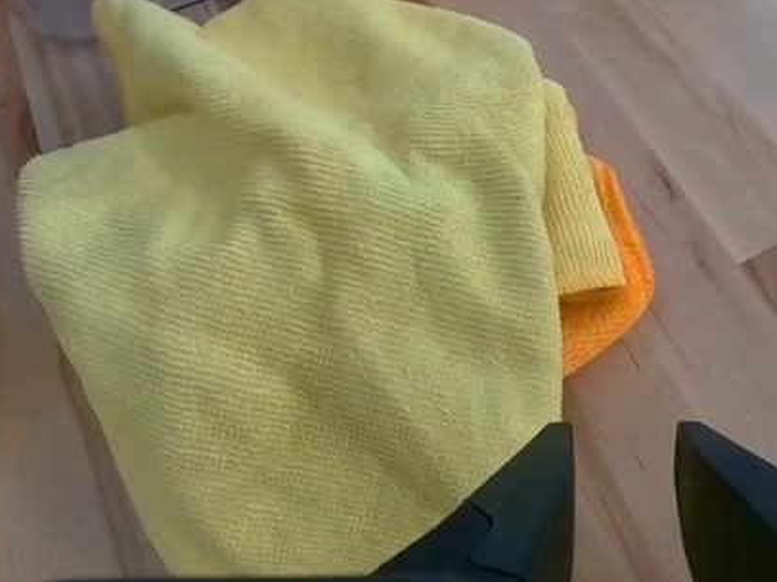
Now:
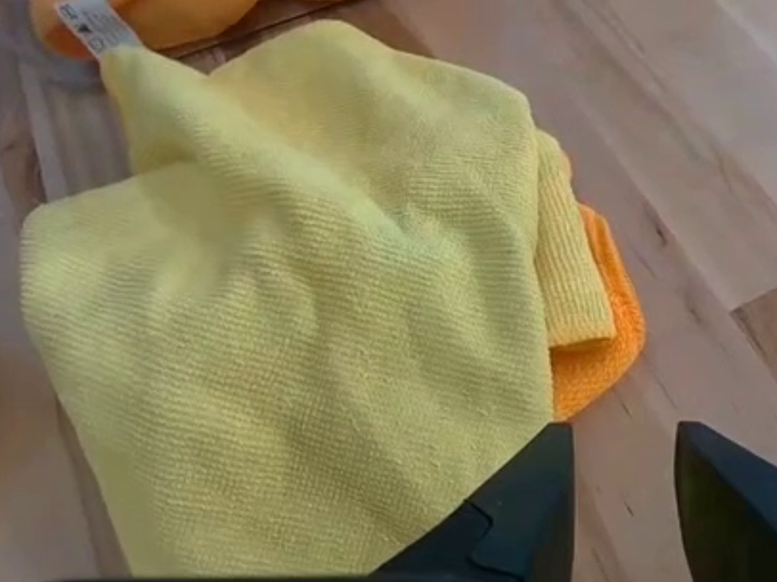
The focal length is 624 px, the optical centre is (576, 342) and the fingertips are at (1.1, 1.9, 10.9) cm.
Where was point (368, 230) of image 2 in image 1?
[373, 175]
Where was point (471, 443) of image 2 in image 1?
[479, 390]
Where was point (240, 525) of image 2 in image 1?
[248, 474]
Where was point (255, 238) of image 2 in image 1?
[257, 184]
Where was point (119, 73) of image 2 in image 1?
[113, 21]
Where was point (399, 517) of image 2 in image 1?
[408, 466]
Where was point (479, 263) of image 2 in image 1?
[486, 209]
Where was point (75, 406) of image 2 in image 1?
[78, 355]
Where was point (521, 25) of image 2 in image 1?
out of view
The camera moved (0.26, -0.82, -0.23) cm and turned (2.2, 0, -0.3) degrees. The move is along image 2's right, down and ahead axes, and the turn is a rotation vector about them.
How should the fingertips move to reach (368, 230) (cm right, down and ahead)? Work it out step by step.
In image 1: (373, 175)
Lens distortion: small
Without the rotation = (373, 175) rotated by (-2.2, 0, 0.3) degrees = (376, 199)
Disparity in y = 199 - 230 = -31 px
Pixels from centre = 199 - 342 = -143 px
Depth = (focal length * move down - pixels from centre * move ahead) / disparity = (624 * (-0.82) - (-143) * (-0.23)) / (-31) = (-511.68 - 32.89) / (-31) = -544.57 / (-31) = 17.6 cm
Right of the camera = (x - centre x) * depth / focal length = (368 - 576) * 17.6 / 624 = -5.9 cm
Down from the camera = (y - centre y) * depth / focal length = (230 - 342) * 17.6 / 624 = -3.2 cm
Offset = (right, down, depth) - fingertips = (-5.9, -3.2, 17.6) - (1.1, 1.9, 10.9) = (-7.0, -5.1, 6.7) cm
Would closing now pinch that exact spot? no
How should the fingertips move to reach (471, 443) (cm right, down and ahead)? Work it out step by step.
In image 1: (479, 390)
Lens distortion: small
Without the rotation = (479, 390) rotated by (-2.2, 0, 0.3) degrees = (478, 414)
Disparity in y = 414 - 443 = -29 px
Pixels from centre = 414 - 342 = 72 px
Depth = (focal length * move down - pixels from centre * move ahead) / disparity = (624 * (-0.82) - 72 * (-0.23)) / (-29) = (-511.68 - (-16.56)) / (-29) = -495.12 / (-29) = 17.1 cm
Right of the camera = (x - centre x) * depth / focal length = (471 - 576) * 17.1 / 624 = -2.9 cm
Down from the camera = (y - centre y) * depth / focal length = (443 - 342) * 17.1 / 624 = 2.8 cm
Offset = (right, down, depth) - fingertips = (-2.9, 2.8, 17.1) - (1.1, 1.9, 10.9) = (-4.0, 0.9, 6.2) cm
Would closing now pinch that exact spot? no
